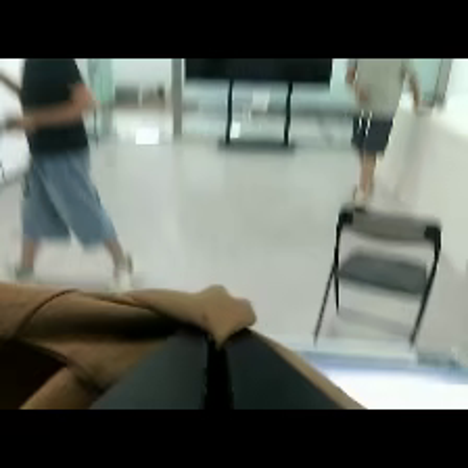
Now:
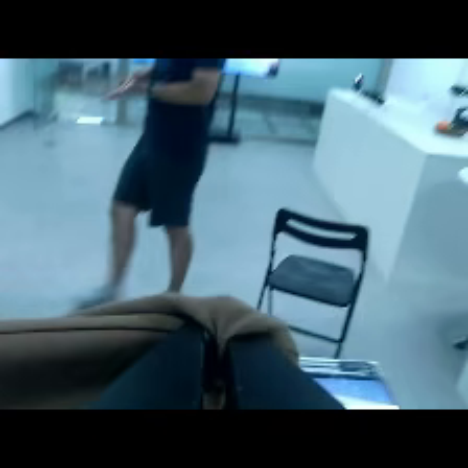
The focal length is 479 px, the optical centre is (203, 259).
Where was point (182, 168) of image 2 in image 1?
moved
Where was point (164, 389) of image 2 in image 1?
on the gripper
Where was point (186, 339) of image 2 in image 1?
on the gripper
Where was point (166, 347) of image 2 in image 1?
on the gripper
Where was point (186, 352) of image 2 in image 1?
on the gripper
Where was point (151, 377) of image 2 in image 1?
on the gripper
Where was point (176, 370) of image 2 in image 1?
on the gripper
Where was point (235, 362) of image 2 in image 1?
on the gripper
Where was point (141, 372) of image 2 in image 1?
on the gripper
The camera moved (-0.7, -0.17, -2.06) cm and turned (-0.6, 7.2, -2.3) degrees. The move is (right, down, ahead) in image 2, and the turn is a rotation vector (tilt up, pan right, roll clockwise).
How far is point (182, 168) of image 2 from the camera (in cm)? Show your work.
Same point in image 1: it moved, so can't triangulate
Estimated depth ≈ 223.8 cm
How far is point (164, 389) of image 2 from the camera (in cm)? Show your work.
Same point in image 1: it moves with the camera, so can't triangulate
Estimated depth ≈ 12.9 cm
